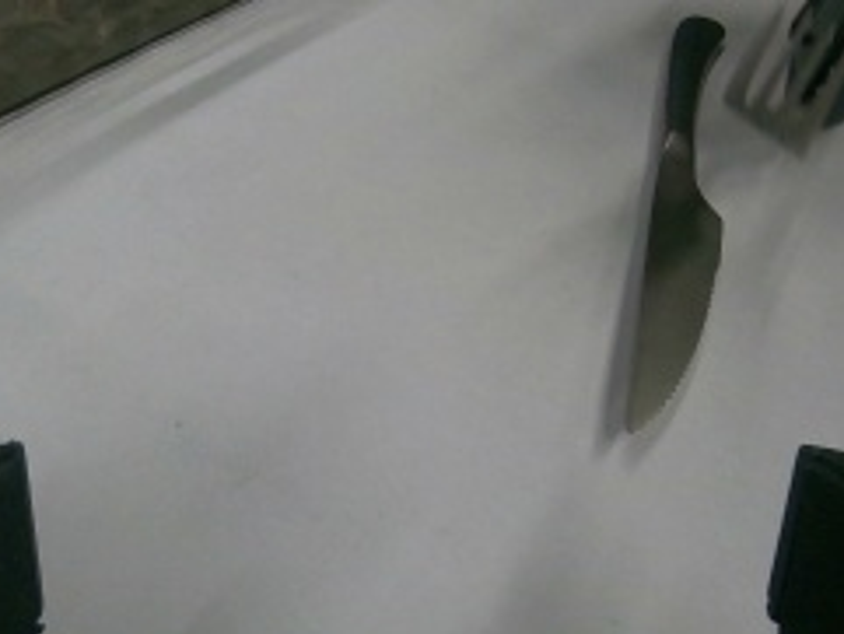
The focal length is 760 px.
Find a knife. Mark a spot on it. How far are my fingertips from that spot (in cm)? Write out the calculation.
Where the fingertips would meet: pixel (401, 471), depth ≈ 11.4 cm
Knife: pixel (684, 229), depth ≈ 21.1 cm
Ahead = object depth − fingertip depth = 21.1 − 11.4 = 9.7 cm
Right of the fingertips ≈ 8.7 cm
Down from the fingertips ≈ -6.1 cm
Total distance = √(ahead² + right² + down²) = √(9.7² + 8.7² + (-6.1)²) = 14.4 cm
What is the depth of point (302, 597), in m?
0.133
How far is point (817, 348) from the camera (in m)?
0.194
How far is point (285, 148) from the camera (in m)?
0.212
